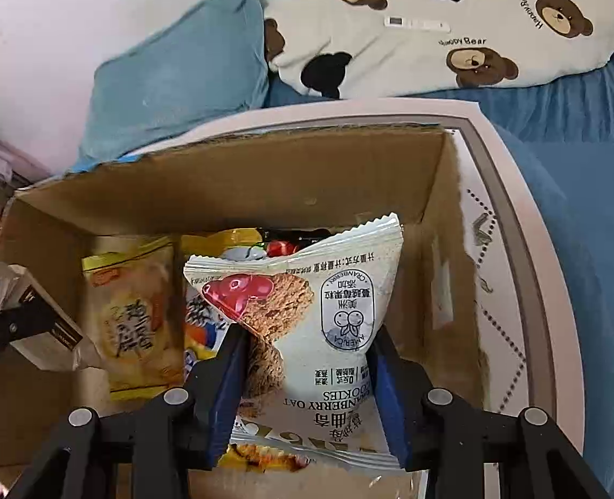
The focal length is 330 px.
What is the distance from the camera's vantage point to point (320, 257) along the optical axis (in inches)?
3.97

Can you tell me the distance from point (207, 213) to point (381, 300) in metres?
0.160

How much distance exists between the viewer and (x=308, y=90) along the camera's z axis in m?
0.714

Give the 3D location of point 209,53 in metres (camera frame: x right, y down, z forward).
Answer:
(-0.261, -0.523, 0.756)

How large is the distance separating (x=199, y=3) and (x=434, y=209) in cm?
94.1

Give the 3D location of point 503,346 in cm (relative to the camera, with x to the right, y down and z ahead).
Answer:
(12.7, 6.3, 18.2)

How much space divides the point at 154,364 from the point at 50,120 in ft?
5.136

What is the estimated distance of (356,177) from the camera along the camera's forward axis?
6.88 inches

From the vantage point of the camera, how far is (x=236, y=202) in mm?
207

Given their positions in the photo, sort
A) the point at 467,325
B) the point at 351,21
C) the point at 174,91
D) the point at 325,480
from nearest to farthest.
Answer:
the point at 467,325
the point at 325,480
the point at 351,21
the point at 174,91

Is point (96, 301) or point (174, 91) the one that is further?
point (174, 91)

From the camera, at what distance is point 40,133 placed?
3.919ft

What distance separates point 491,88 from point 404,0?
31.6 cm

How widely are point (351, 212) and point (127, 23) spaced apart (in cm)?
105.8

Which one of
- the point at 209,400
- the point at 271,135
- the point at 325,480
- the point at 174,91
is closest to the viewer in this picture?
the point at 209,400

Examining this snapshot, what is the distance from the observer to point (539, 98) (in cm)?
56.4

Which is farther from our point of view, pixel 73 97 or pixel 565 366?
pixel 73 97

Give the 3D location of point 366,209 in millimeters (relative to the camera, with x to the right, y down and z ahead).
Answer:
(38, -25, 207)

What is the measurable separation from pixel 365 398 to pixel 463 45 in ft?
2.599

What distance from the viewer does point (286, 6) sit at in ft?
2.314

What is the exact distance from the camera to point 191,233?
0.832ft

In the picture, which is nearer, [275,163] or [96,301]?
[275,163]

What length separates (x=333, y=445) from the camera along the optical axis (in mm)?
102
